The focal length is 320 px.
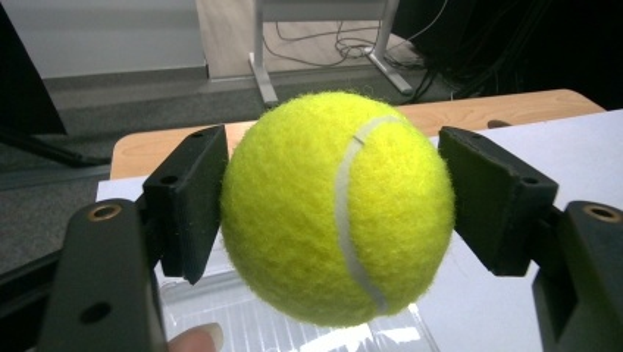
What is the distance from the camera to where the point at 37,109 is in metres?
1.01

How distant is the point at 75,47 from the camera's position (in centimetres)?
151.1

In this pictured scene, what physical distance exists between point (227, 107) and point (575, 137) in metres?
1.44

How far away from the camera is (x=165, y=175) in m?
0.08

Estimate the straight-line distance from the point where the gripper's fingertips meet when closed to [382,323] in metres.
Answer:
0.19

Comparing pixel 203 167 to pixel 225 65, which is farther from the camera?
pixel 225 65

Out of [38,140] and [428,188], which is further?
[38,140]

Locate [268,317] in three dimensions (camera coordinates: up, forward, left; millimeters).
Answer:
(-105, 235, 32)

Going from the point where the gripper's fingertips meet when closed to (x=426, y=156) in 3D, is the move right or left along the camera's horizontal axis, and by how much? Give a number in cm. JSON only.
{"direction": "right", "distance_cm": 2.1}

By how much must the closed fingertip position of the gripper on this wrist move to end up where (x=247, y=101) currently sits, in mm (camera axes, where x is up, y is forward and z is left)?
(385, 1561, 339)

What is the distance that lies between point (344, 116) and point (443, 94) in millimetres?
2060

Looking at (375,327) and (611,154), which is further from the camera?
(611,154)

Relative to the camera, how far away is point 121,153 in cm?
38.0

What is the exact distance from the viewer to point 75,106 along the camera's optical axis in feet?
4.86

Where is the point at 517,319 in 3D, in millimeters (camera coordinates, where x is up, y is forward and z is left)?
(-118, 261, -170)

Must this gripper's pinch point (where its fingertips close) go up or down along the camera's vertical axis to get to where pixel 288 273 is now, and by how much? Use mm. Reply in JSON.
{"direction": "down", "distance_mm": 25}

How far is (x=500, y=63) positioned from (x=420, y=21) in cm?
65.2

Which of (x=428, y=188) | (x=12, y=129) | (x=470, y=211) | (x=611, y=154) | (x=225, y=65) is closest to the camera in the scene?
(x=428, y=188)

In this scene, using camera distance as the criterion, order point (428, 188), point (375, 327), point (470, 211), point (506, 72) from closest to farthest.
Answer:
point (428, 188)
point (470, 211)
point (375, 327)
point (506, 72)

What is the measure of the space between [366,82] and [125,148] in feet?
5.70

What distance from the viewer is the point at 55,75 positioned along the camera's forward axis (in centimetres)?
156.3

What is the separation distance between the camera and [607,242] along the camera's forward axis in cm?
6.1

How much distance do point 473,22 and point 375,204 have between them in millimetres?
1984

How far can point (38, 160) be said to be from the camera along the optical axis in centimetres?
121.5

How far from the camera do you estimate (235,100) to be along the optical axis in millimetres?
1671

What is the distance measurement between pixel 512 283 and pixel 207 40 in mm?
2268

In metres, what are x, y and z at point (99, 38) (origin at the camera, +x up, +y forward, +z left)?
(0.660, 1.515, 1.017)
